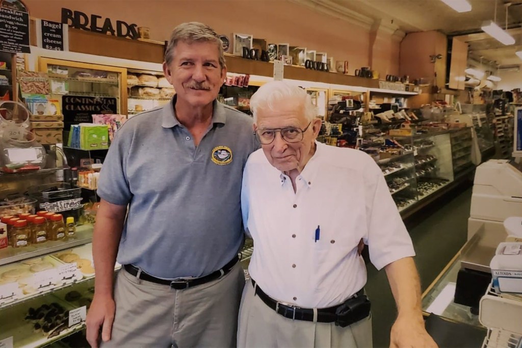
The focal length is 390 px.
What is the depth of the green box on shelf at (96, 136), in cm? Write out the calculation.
Edges: (79, 136), (108, 136)
Physical size ≈ 21.4 cm
Size in pixels = 108 - 79 = 29 px
Depth = focal length × physical size / size in pixels = 390 × 21.4 / 29 = 287.8 cm
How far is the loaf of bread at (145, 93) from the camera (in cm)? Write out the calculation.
Edges: (130, 91), (160, 94)
Physical size ≈ 38.1 cm
Size in pixels = √((160 - 130)² + (94 - 91)²) = 30 px
Depth = focal length × physical size / size in pixels = 390 × 38.1 / 30 = 495.3 cm
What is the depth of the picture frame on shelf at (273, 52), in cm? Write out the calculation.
Edges: (271, 43), (273, 61)
Physical size ≈ 29.8 cm
Size in pixels = √((273 - 271)² + (61 - 43)²) = 18 px
Depth = focal length × physical size / size in pixels = 390 × 29.8 / 18 = 645.7 cm
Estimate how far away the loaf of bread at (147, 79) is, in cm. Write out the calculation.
Edges: (138, 78), (158, 81)
Physical size ≈ 25.3 cm
Size in pixels = √((158 - 138)² + (81 - 78)²) = 20 px
Depth = focal length × physical size / size in pixels = 390 × 25.3 / 20 = 493.4 cm
